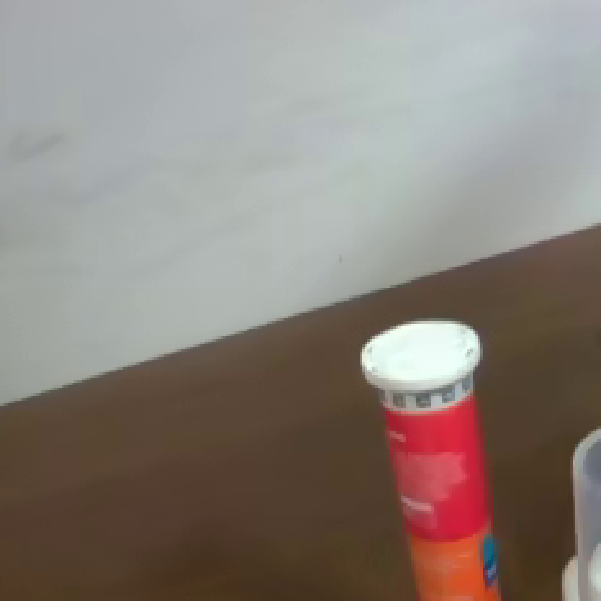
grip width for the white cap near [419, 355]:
34 mm
